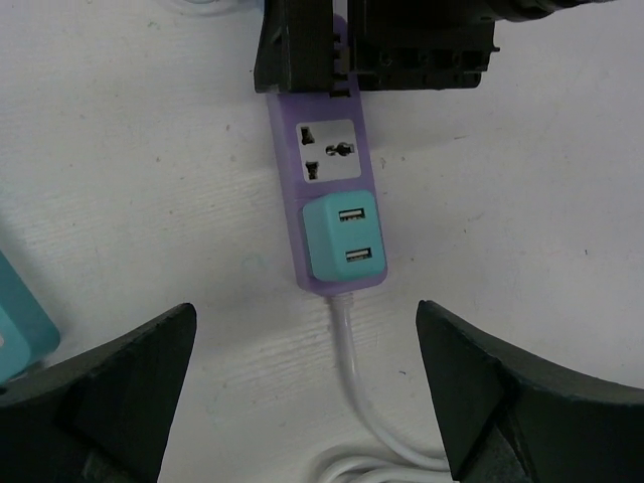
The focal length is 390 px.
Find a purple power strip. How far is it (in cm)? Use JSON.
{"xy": [289, 110], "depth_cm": 21.3}
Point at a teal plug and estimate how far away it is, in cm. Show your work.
Pixel: (340, 220)
Opposite edges: (336, 193), (351, 280)
Size in the image = √((351 − 336)² + (280 − 193)²) = 88 px
Physical size ≈ 3.9 cm
Distance from the camera = focal length × physical size / size in the image = 390 × 3.9 / 88 = 17.3 cm
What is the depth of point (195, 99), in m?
0.23
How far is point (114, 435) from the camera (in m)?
0.09
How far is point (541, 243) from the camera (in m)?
0.30
